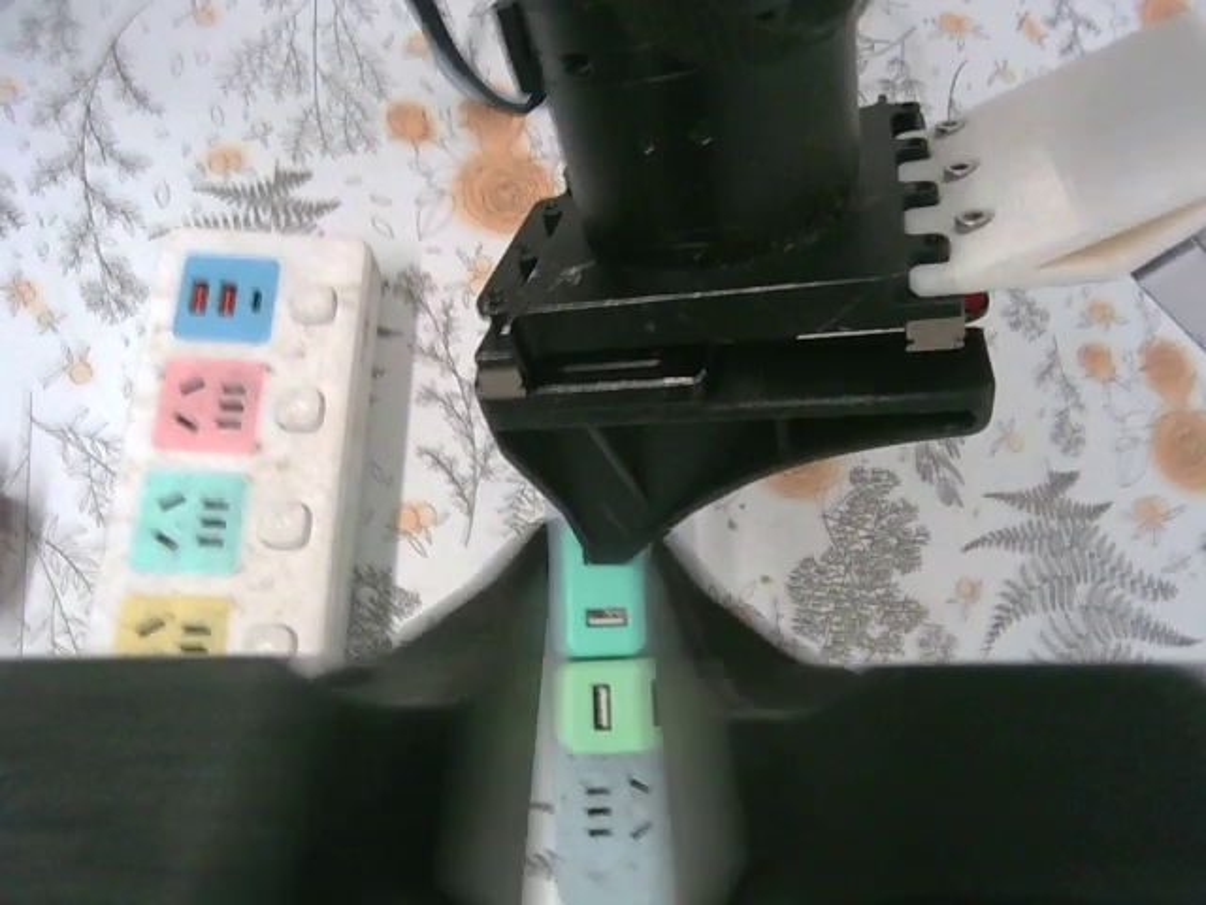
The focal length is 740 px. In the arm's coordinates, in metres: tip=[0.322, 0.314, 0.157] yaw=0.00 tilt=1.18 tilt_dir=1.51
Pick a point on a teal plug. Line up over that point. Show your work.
Teal plug: pixel (605, 613)
Going straight down, the gripper lands at: (542, 611)
Gap right in the picture ≈ 0.014 m
Gap up in the picture ≈ -0.006 m
Picture right, in the arm's axes = (cos(yaw), sin(yaw)) = (cos(0.00), sin(0.00)) = (1.000, 0.000)
Picture up, in the arm's axes = (-sin(yaw), cos(yaw)) = (0.000, 1.000)
Move = gap right · picture right + gap up · picture up = 0.014 · (1.000, 0.000) + (-0.006) · (0.000, 1.000) = (0.014, -0.006) m
Target = tip + move = (0.322, 0.314) + (0.014, -0.006) = (0.336, 0.308) m
Distance to move = √(0.014² + (-0.006)²) = 0.015 m
Lined up before the move (within 0.02 m)? 0.015 < 0.02, so yes
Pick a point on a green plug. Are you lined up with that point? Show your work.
Green plug: pixel (605, 711)
Going straight down, the gripper lands at: (542, 611)
Gap right in the picture ≈ 0.014 m
Gap up in the picture ≈ -0.034 m
Picture right, in the arm's axes = (cos(yaw), sin(yaw)) = (cos(0.00), sin(0.00)) = (1.000, 0.000)
Picture up, in the arm's axes = (-sin(yaw), cos(yaw)) = (0.000, 1.000)
Move = gap right · picture right + gap up · picture up = 0.014 · (1.000, 0.000) + (-0.034) · (0.000, 1.000) = (0.014, -0.034) m
Target = tip + move = (0.322, 0.314) + (0.014, -0.034) = (0.336, 0.280) m
Distance to move = √(0.014² + (-0.034)²) = 0.037 m
Lined up (within 0.02 m)? 0.037 ≥ 0.02, so no
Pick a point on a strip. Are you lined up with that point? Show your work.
Strip: pixel (600, 819)
Going straight down, the gripper lands at: (542, 611)
Gap right in the picture ≈ 0.020 m
Gap up in the picture ≈ -0.069 m
Picture right, in the arm's axes = (cos(yaw), sin(yaw)) = (cos(0.00), sin(0.00)) = (1.000, 0.000)
Picture up, in the arm's axes = (-sin(yaw), cos(yaw)) = (0.000, 1.000)
Move = gap right · picture right + gap up · picture up = 0.020 · (1.000, 0.000) + (-0.069) · (0.000, 1.000) = (0.020, -0.069) m
Target = tip + move = (0.322, 0.314) + (0.020, -0.069) = (0.342, 0.245) m
Distance to move = √(0.020² + (-0.069)²) = 0.072 m
Lined up (within 0.02 m)? 0.072 ≥ 0.02, so no
